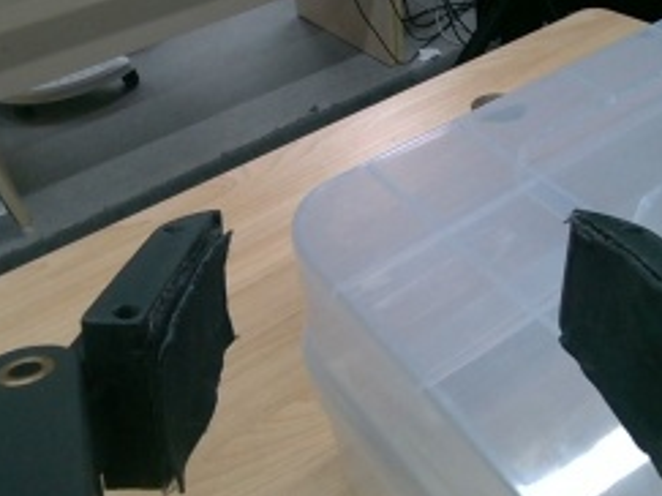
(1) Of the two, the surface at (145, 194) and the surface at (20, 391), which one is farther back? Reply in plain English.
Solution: That's the surface at (145, 194).
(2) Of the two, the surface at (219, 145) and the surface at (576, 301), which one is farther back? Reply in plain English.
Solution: That's the surface at (219, 145).
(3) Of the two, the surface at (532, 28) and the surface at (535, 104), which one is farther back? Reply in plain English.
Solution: That's the surface at (532, 28).
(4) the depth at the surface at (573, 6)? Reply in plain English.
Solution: 1.47 meters or so.
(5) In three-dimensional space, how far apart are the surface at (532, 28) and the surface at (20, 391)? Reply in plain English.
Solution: Roughly 1.76 meters in a straight line.
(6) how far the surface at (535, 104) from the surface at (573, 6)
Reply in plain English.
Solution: Around 1.43 meters.
